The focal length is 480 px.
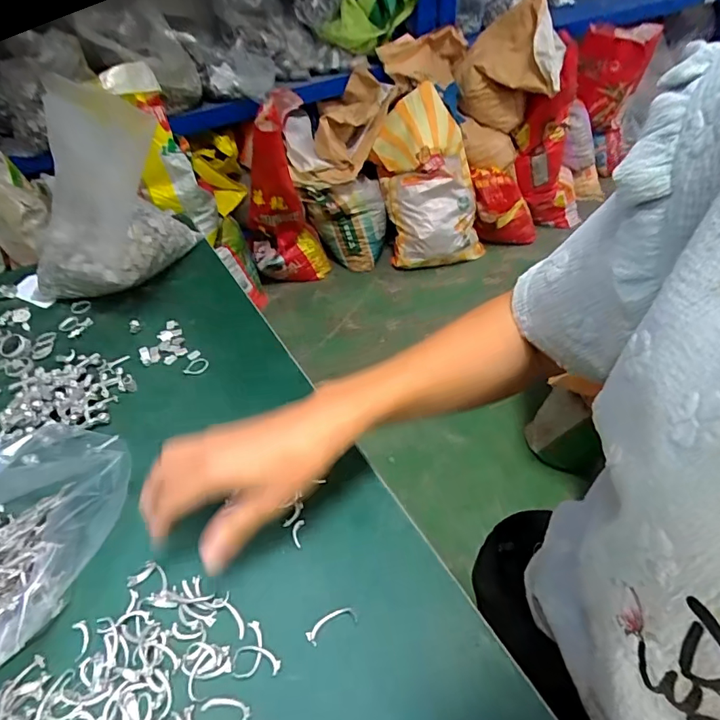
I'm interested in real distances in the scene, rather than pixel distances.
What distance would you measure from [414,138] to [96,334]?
4.908ft

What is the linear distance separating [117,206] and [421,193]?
54.00 inches

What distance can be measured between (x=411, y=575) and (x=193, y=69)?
60.97 inches

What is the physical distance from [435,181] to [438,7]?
78.8cm

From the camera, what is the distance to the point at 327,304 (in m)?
1.63

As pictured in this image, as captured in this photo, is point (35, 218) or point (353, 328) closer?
point (35, 218)

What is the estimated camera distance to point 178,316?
51.3 cm

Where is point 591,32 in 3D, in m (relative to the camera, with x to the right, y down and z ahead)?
(1.062, -1.506, 2.196)

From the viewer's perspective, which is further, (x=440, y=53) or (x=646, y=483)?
(x=440, y=53)

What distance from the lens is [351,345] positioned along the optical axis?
5.042ft

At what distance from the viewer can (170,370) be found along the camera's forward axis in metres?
0.47

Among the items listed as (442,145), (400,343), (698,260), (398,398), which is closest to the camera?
(698,260)

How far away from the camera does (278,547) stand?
1.114ft

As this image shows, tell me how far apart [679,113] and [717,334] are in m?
0.11

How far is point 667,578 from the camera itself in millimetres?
193

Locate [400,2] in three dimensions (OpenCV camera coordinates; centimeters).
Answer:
(15.1, -134.0, 179.3)

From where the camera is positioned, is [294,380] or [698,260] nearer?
[698,260]

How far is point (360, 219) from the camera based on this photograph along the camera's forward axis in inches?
69.92

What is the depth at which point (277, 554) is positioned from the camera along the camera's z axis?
33.7 cm

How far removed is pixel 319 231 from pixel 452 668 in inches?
63.44

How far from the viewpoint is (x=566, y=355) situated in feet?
1.13

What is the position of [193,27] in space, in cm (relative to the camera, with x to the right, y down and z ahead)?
(-45.4, -90.9, 130.6)

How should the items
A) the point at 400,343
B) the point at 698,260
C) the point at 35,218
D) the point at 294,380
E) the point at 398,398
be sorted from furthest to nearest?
the point at 400,343, the point at 35,218, the point at 294,380, the point at 398,398, the point at 698,260
